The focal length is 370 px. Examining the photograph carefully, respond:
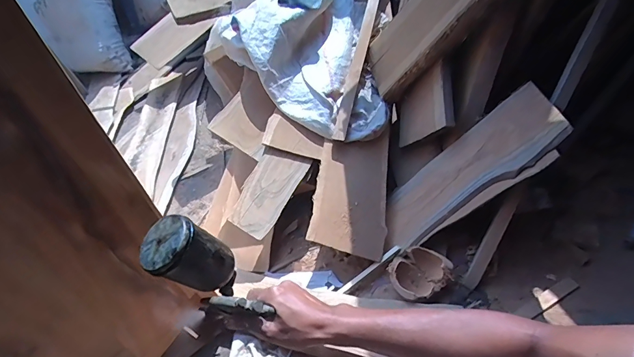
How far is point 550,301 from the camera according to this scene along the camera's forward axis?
0.773 meters

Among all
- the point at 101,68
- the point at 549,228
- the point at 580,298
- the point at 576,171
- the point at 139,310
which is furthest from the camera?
the point at 101,68

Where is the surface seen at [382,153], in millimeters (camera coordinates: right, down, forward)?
(180, -69, 1030)

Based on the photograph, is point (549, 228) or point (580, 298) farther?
point (549, 228)

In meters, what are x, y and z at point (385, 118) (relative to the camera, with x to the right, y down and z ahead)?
(0.186, -0.163, 1.011)

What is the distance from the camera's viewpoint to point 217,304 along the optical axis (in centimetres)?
50.8

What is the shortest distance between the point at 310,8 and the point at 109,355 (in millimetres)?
927

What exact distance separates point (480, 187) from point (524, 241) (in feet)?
0.650

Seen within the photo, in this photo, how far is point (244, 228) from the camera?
34.48 inches

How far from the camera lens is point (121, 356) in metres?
0.649

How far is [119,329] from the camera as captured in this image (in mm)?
634

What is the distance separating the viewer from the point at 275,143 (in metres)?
0.962

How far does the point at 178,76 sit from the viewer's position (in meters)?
1.543

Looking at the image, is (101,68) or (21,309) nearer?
(21,309)

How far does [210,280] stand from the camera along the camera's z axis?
20.95 inches

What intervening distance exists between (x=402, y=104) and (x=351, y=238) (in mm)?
422

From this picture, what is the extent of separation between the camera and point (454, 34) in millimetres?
856

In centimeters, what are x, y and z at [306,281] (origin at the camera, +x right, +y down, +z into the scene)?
(-2.7, 25.3, 92.3)

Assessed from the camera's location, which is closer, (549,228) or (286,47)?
(549,228)

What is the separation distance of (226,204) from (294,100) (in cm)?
34.7

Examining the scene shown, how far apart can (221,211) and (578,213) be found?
0.895m

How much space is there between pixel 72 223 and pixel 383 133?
2.561ft

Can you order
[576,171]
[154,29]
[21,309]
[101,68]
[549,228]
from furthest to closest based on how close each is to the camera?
[101,68] > [154,29] > [576,171] > [549,228] > [21,309]
